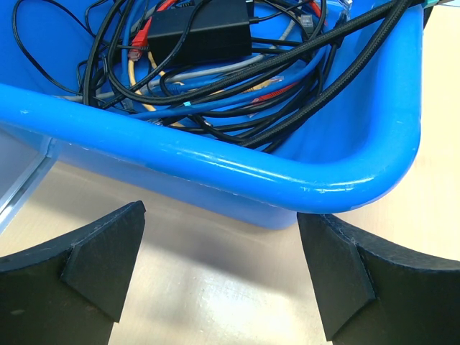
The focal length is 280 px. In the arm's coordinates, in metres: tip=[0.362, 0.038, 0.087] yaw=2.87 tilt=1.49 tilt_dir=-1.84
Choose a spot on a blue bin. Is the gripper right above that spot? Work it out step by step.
Blue bin: pixel (213, 181)
Where the gripper would land: (220, 207)
Gap right in the picture ≈ 0.001 m
Gap up in the picture ≈ -0.015 m, ignoring height (the point only appears above the landing spot because of the viewpoint)
Picture right, in the arm's axes = (cos(yaw), sin(yaw)) = (cos(2.87), sin(2.87)) = (-0.963, 0.268)
Picture up, in the arm's axes = (-sin(yaw), cos(yaw)) = (-0.268, -0.963)
Move = gap right * picture right + gap up * picture up = 0.001 * (-0.963, 0.268) + (-0.015) * (-0.268, -0.963) = (0.003, 0.015) m
Target = tip + move = (0.362, 0.038) + (0.003, 0.015) = (0.365, 0.053) m
Length of the move = sqrt(0.003^2 + 0.015^2) = 0.015 m
Lined up (within 0.02 m)? 0.015 < 0.02, so yes
